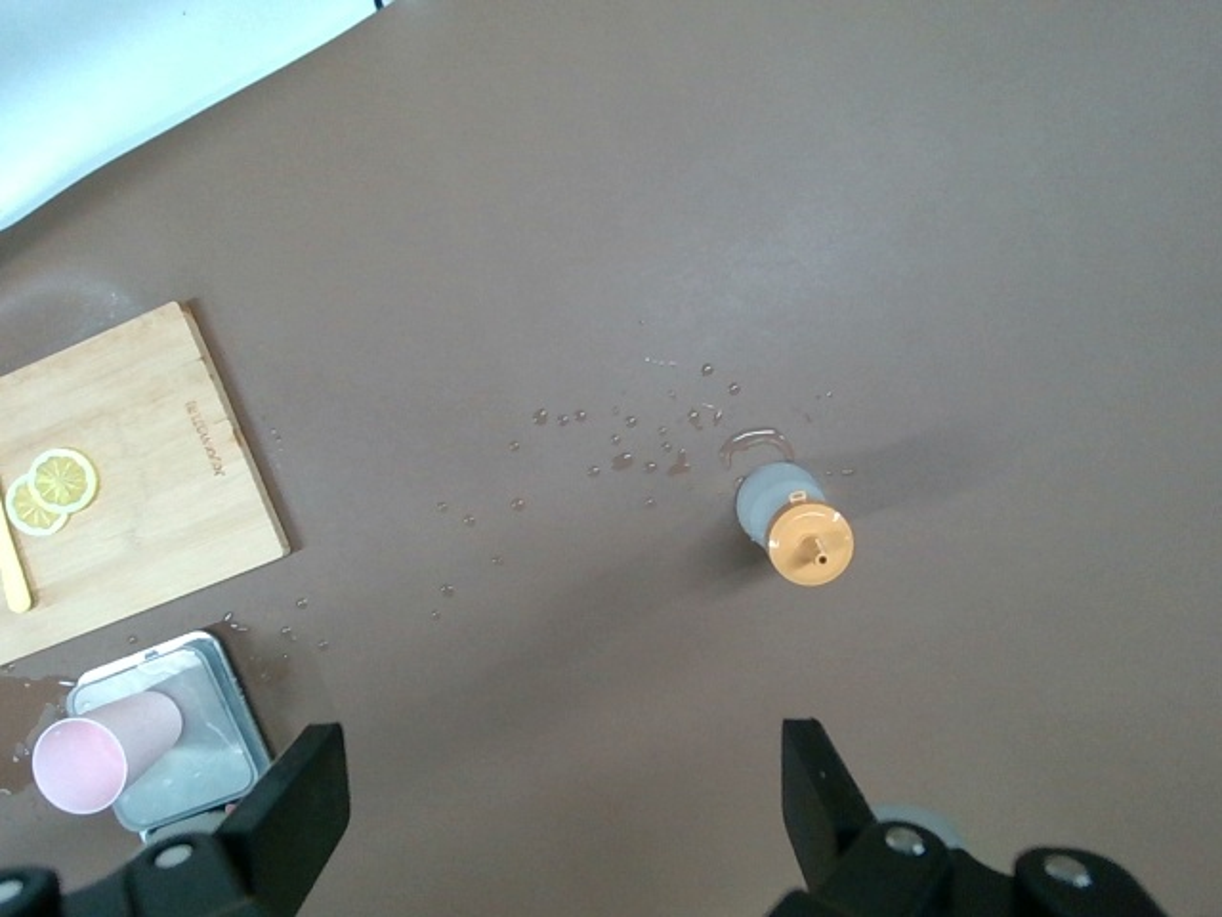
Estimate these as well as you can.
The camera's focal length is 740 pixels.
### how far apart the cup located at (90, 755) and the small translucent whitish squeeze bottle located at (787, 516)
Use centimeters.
About 55.8 cm.

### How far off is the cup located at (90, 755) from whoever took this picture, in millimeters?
About 565 mm.

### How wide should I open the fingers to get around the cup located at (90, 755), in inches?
About 2.6 in.

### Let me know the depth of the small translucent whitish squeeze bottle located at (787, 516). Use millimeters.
About 464 mm.

